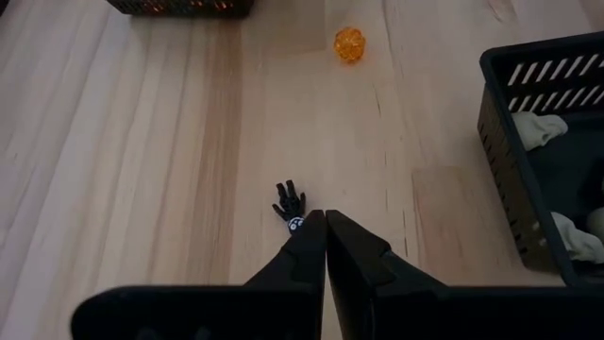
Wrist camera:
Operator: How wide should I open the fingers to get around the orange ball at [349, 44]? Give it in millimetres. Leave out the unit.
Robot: 22
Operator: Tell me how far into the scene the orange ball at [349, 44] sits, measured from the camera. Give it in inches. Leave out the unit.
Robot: 8.6
